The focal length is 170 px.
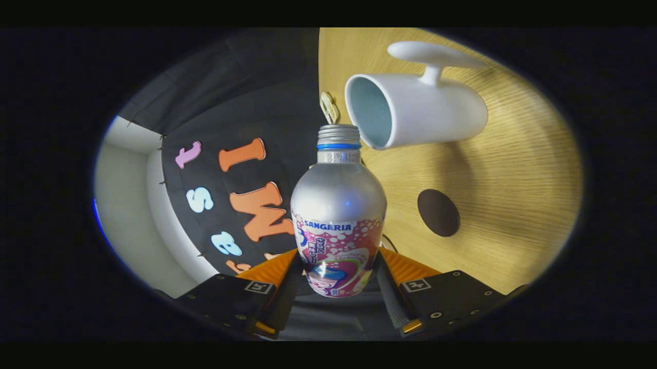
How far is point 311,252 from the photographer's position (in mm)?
107

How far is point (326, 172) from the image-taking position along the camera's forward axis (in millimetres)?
97

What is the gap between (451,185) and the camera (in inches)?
6.14

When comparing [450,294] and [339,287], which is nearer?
[450,294]

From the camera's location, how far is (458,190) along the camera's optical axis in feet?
0.485

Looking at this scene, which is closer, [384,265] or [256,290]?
[256,290]

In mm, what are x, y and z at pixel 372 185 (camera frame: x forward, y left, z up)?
(100, -25, 4)

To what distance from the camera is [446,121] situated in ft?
0.286

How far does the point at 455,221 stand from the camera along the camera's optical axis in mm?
166

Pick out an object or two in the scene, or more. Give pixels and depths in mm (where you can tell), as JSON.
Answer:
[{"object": "white cup", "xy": [416, 113]}, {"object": "light wooden table", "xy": [514, 169]}, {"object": "bottle", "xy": [339, 205], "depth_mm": 90}, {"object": "dark brown round coaster", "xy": [438, 213]}]

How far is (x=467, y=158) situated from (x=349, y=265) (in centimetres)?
15.1

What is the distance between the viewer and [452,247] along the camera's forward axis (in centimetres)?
17.7

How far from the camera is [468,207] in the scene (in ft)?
0.447

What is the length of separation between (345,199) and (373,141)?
7.2 centimetres

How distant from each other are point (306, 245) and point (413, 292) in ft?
0.247

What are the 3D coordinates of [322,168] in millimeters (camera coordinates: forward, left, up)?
(100, 6, 16)

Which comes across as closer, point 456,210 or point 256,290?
point 256,290

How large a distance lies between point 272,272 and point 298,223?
0.045m
